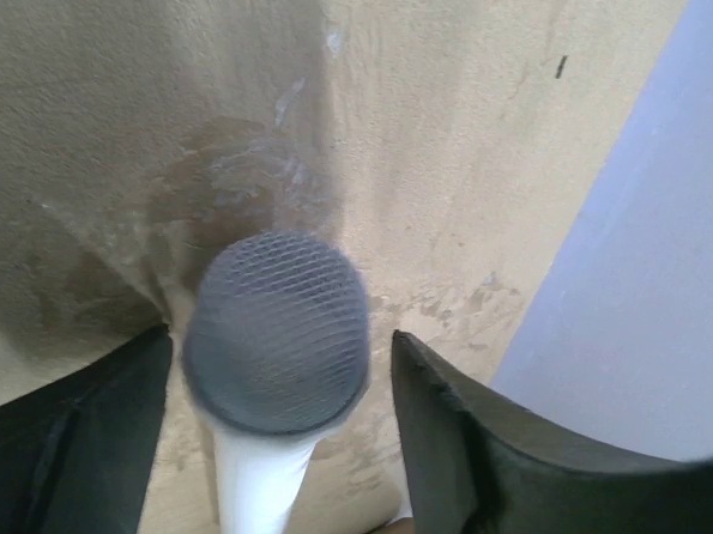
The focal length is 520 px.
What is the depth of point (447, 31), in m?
0.133
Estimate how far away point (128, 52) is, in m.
0.094
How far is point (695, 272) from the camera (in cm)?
25.9
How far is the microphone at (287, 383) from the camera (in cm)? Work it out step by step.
Real span ≈ 4.3 cm
Opposite edges: (187, 383), (367, 383)
Apparent span = 367 − 187 = 180 px
Distance from the camera = focal length × real span ÷ apparent span = 520 × 4.3 ÷ 180 = 12.4 cm
